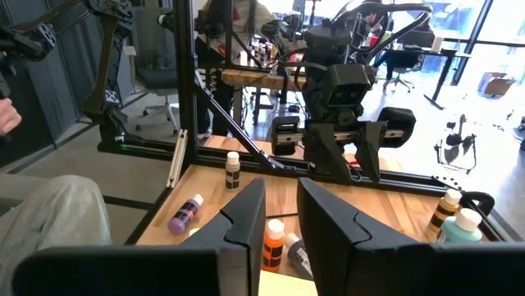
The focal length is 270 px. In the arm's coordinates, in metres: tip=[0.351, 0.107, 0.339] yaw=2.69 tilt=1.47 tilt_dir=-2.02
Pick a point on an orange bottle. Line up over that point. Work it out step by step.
Orange bottle: at (274, 235)
Going straight down, the gripper lands: below the image
Offset right in the image ≈ 0.014 m
Offset up in the image ≈ 0.234 m
Image right, in the arm's axes = (cos(yaw), sin(yaw)) = (cos(2.69), sin(2.69)) = (-0.900, 0.436)
Image up, in the arm's axes = (-sin(yaw), cos(yaw)) = (-0.436, -0.900)
Move = offset right × image right + offset up × image up = 0.014 × (-0.900, 0.436) + 0.234 × (-0.436, -0.900) = (-0.115, -0.204) m
Goal = tip + move = (0.351, 0.107) + (-0.115, -0.204) = (0.236, -0.097) m
Distance to move = √((-0.115)² + (-0.204)²) = 0.234 m
Lined up already (within 0.02 m)? 0.234 ≥ 0.02, so no
